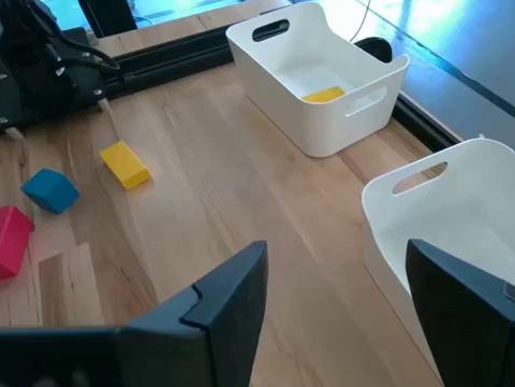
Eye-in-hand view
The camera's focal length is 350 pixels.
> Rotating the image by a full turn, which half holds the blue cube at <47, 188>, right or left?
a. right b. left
b.
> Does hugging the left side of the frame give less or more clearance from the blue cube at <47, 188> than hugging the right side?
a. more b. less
b.
